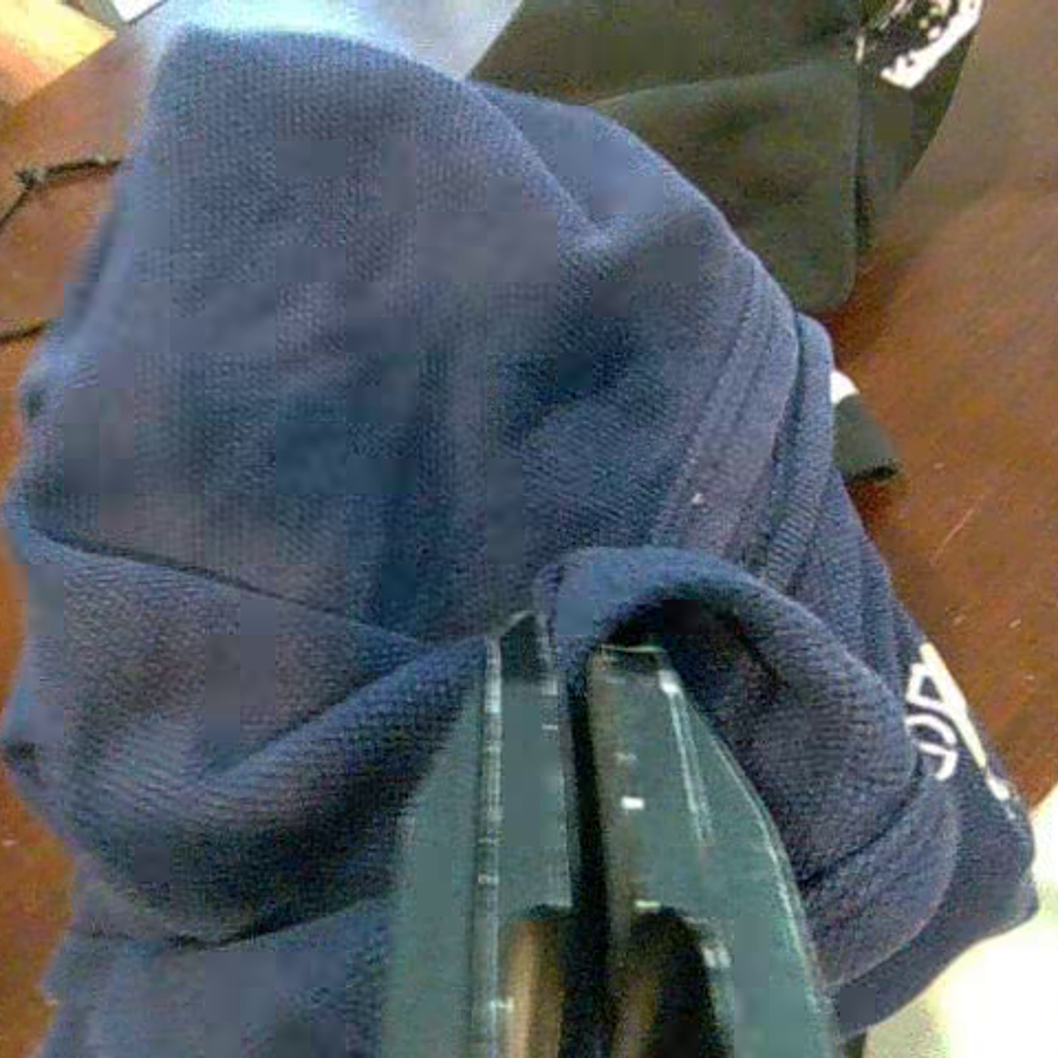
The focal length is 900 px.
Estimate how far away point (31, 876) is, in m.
0.262
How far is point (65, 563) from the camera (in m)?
0.107
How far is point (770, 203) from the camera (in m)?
0.263
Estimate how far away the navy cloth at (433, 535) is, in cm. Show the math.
True size ≈ 10.8 cm
Opposite edges: (15, 552), (856, 519)
Size in the image = sqrt((856 - 15)^2 + (552 - 519)^2) = 842 px
Distance from the camera = focal length * true size / size in the image = 900 * 10.8 / 842 = 11.5 cm
